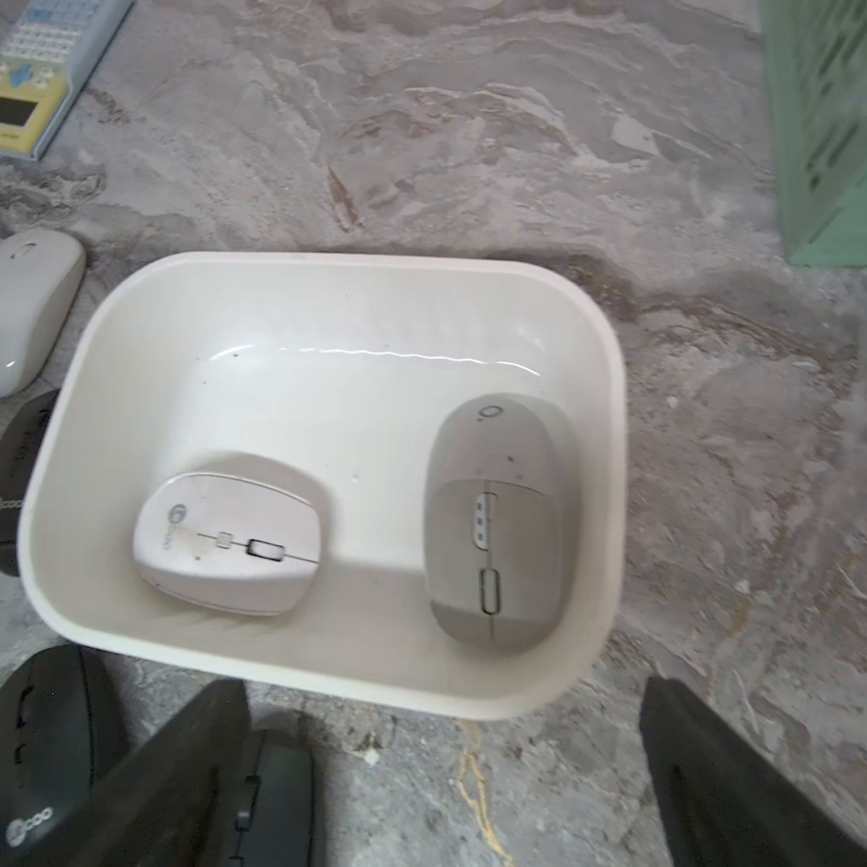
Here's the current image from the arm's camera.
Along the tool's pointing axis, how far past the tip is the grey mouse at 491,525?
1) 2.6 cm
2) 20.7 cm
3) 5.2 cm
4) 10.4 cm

4)

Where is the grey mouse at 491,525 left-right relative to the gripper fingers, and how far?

Right 1.7 cm.

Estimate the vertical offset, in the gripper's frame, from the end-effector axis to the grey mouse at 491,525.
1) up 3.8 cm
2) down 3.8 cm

2)

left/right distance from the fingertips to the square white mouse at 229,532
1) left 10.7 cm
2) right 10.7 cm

1)

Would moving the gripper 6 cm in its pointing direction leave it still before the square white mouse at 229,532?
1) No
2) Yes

2)

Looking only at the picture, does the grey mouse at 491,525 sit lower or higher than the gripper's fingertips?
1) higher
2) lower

1)

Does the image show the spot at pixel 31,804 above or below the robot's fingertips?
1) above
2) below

2)

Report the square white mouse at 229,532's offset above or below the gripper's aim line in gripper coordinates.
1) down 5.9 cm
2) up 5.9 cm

1)

